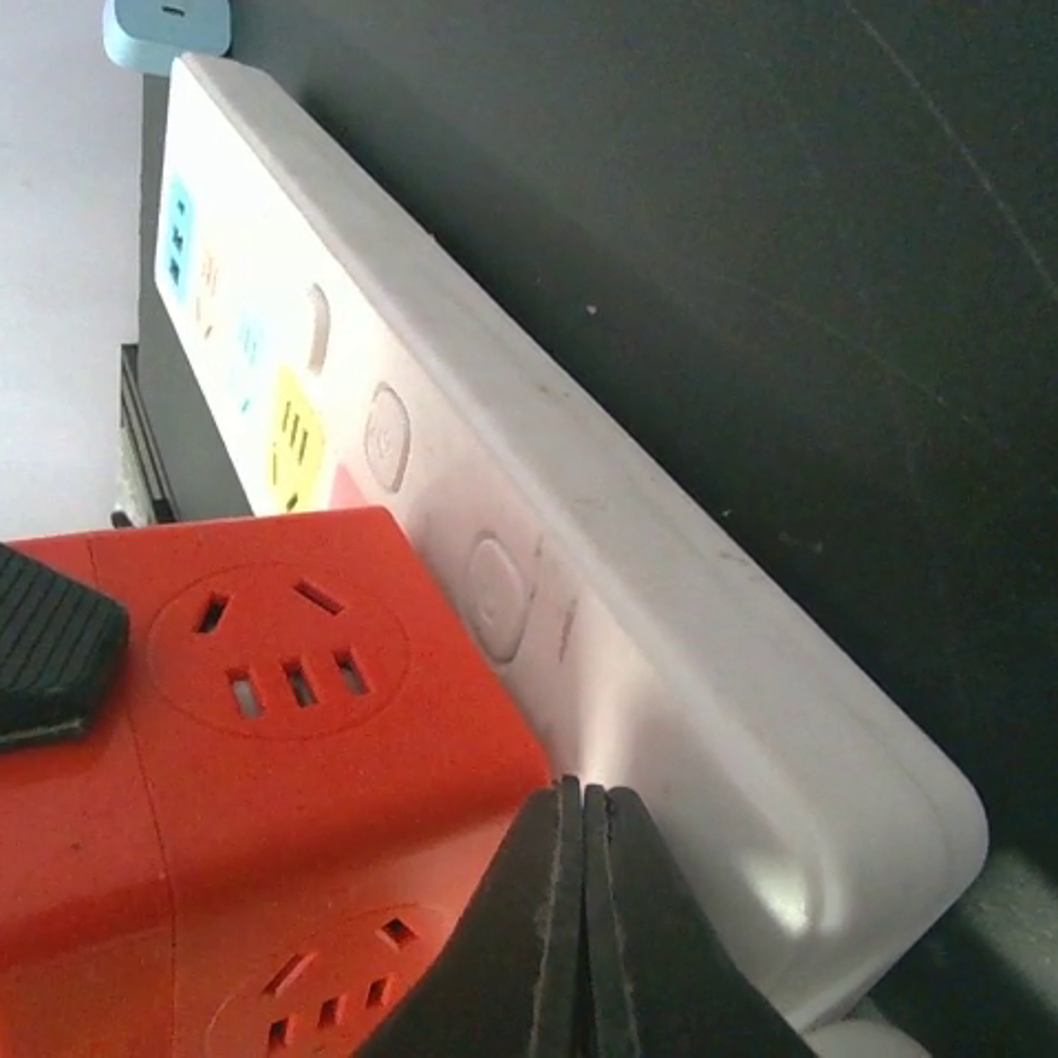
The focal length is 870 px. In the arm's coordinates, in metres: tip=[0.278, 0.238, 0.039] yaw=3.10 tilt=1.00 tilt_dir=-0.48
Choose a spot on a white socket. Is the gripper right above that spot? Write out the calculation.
White socket: at (657, 664)
Where the gripper would land: (802, 765)
Offset right in the picture ~ 0.005 m (as if seen from straight overhead; perspective puts the point's pixel left of the landing spot)
Offset up in the picture ~ 0.019 m
Picture right, in the arm's axes = (cos(yaw), sin(yaw)) = (cos(3.10), sin(3.10)) = (-0.999, 0.042)
Picture up, in the arm's axes = (-sin(yaw), cos(yaw)) = (-0.042, -0.999)
Move = offset right * picture right + offset up * picture up = 0.005 * (-0.999, 0.042) + 0.019 * (-0.042, -0.999) = (-0.006, -0.019) m
Target = tip + move = (0.278, 0.238) + (-0.006, -0.019) = (0.272, 0.219) m
Distance to move = sqrt((-0.006)**2 + (-0.019)**2) = 0.01992 m
Lined up (within 0.02 m)? 0.01992 < 0.02, so yes
